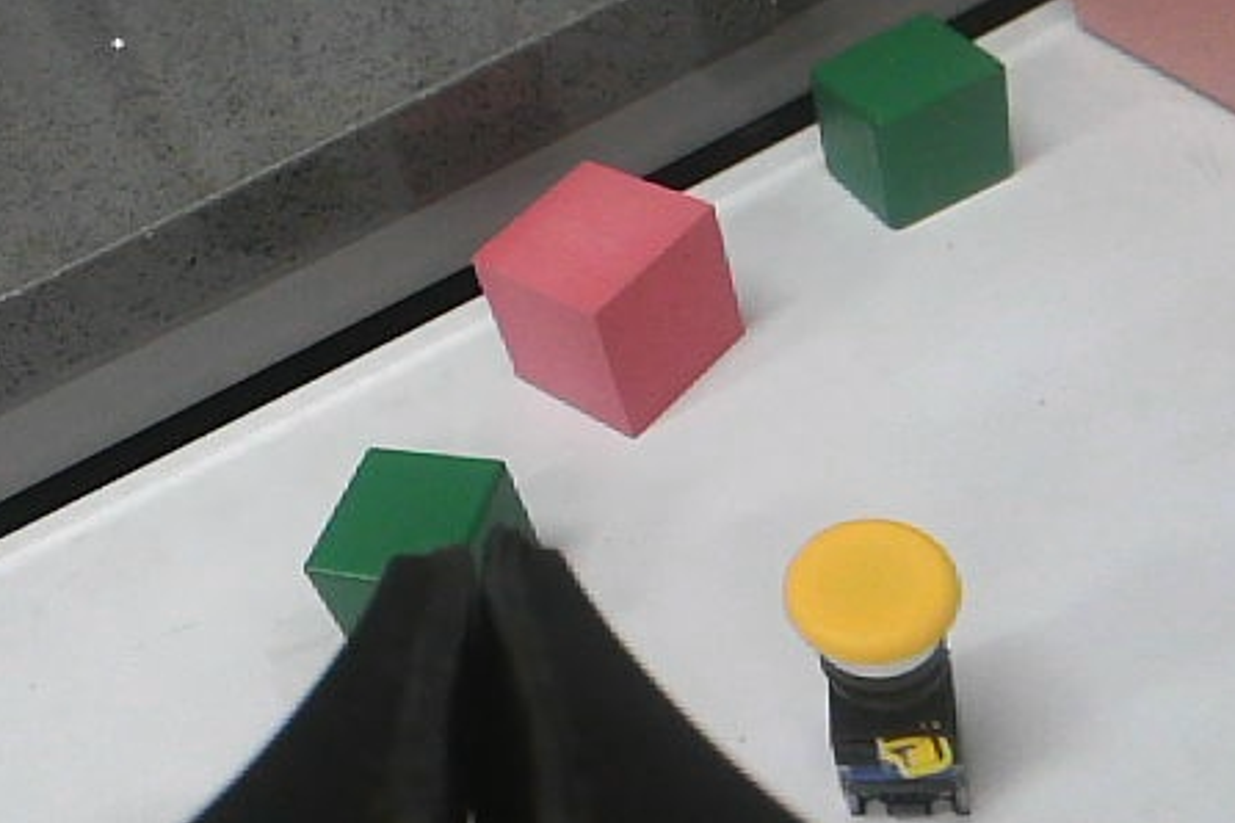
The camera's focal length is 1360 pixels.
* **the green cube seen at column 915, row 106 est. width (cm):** 7
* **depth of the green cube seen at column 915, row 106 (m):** 0.46
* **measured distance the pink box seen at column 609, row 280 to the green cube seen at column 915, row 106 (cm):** 13
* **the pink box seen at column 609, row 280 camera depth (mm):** 429
